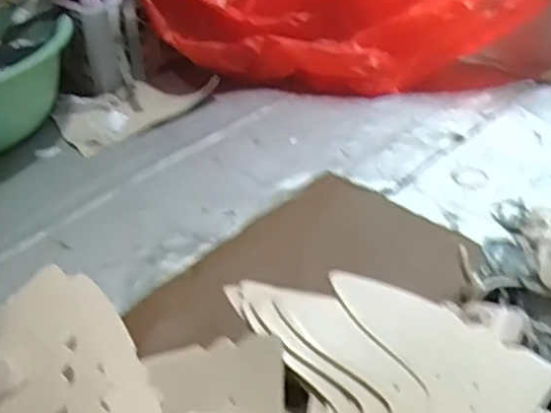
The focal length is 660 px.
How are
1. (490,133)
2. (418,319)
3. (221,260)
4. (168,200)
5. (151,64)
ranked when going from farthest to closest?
(151,64) → (490,133) → (168,200) → (221,260) → (418,319)

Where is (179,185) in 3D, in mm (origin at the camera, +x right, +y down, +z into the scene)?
(-98, -21, 664)

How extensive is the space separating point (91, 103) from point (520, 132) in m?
0.503

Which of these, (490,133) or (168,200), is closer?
(168,200)

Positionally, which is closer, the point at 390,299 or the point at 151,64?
the point at 390,299

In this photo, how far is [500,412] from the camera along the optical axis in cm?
39.5

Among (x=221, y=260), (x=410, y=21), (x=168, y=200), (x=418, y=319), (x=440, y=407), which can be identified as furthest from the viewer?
(x=410, y=21)

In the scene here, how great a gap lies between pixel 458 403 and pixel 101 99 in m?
0.595

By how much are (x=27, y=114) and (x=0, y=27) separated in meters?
0.148

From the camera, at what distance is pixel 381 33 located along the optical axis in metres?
0.810

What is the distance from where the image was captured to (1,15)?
0.792m

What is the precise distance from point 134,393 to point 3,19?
0.594 metres

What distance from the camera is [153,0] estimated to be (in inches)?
31.52

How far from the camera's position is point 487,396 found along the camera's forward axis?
0.403m

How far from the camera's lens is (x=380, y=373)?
0.412 metres

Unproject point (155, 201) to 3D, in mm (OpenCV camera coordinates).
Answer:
(-120, -5, 646)

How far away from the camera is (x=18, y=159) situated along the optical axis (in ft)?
2.405

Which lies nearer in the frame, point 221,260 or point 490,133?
point 221,260

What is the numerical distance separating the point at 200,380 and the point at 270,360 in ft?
0.170

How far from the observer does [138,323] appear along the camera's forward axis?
508 millimetres

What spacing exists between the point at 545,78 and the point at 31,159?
0.604m

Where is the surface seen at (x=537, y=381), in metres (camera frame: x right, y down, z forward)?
(0.151, 0.102, 0.410)

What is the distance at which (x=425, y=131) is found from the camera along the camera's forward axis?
0.727m
